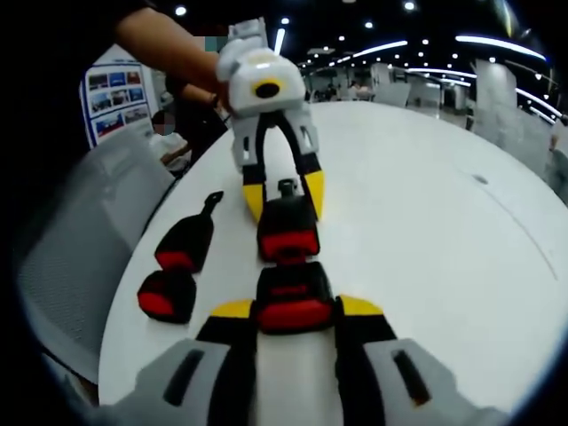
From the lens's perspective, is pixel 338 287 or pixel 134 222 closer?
pixel 338 287

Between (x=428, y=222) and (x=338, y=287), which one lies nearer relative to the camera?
(x=338, y=287)

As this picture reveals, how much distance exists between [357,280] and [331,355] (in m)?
0.062

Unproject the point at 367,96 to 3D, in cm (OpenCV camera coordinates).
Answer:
(219.5, -340.5, 412.2)

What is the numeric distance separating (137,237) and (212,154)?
13.94 inches

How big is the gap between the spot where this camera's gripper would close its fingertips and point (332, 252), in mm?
57

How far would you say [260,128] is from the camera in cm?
18.5

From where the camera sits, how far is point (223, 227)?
0.213m

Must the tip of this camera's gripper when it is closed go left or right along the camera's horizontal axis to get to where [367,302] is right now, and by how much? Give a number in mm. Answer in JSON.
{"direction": "right", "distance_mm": 41}

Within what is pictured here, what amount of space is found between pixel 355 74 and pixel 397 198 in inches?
244.47

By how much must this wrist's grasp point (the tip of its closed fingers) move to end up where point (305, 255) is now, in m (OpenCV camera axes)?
(0.009, -0.030, 0.027)

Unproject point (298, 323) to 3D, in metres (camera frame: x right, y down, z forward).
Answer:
(0.005, 0.062, 0.097)

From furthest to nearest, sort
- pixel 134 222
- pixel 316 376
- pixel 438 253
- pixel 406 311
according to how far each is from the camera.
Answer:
1. pixel 134 222
2. pixel 438 253
3. pixel 406 311
4. pixel 316 376

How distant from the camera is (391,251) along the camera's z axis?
147 mm

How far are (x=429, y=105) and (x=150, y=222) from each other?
6.074 meters

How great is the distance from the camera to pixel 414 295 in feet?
0.361

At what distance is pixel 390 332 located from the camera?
0.063 m

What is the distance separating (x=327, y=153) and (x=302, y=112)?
0.186 metres

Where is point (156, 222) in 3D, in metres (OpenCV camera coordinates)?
(-0.221, 0.008, 0.254)

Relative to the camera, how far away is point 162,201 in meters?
0.315

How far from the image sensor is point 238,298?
0.136 m

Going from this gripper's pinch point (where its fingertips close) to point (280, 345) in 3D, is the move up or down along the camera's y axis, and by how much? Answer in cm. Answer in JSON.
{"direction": "down", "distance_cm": 2.3}

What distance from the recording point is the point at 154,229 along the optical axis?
9.39 inches

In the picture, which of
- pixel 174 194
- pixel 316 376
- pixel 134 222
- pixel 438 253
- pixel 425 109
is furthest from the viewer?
pixel 425 109

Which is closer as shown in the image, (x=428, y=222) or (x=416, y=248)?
(x=416, y=248)

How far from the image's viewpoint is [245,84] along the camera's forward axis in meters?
0.119

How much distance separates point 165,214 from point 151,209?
5.4 centimetres
